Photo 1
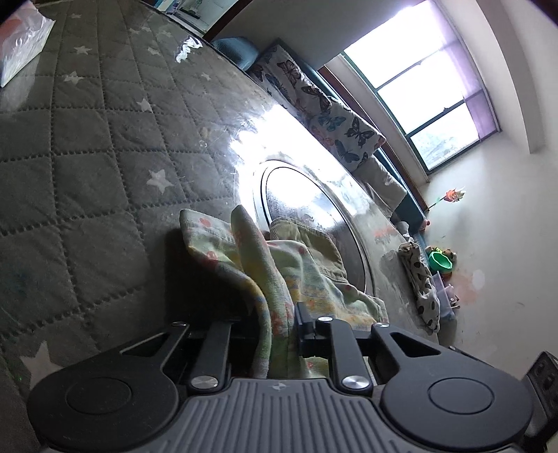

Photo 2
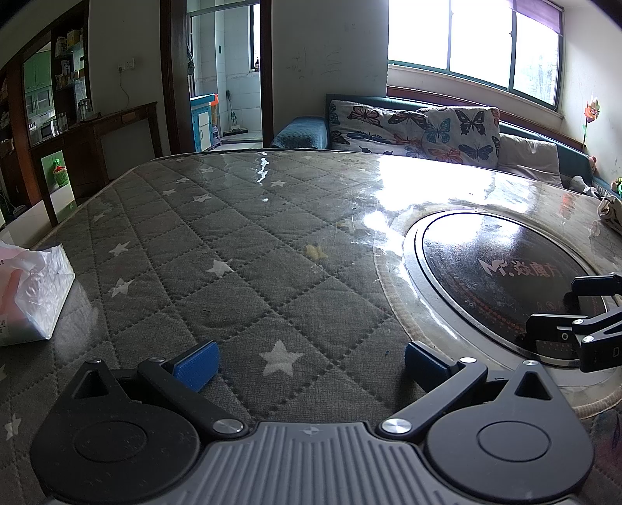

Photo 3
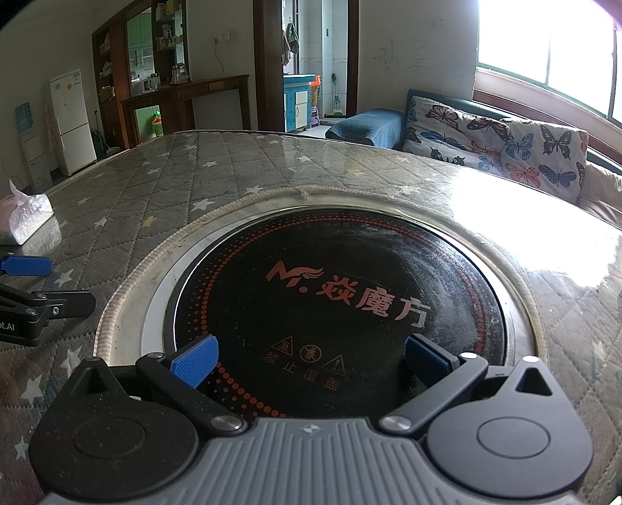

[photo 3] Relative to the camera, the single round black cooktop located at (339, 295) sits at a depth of 0.6 ft.
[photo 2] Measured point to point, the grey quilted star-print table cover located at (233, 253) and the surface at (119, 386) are 0.6 ft apart.
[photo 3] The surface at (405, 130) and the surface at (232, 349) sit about 5.5 ft from each other.
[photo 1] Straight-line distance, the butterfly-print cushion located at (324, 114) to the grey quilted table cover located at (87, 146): 6.1 ft.
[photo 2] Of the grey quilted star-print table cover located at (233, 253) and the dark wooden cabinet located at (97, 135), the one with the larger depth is the dark wooden cabinet.
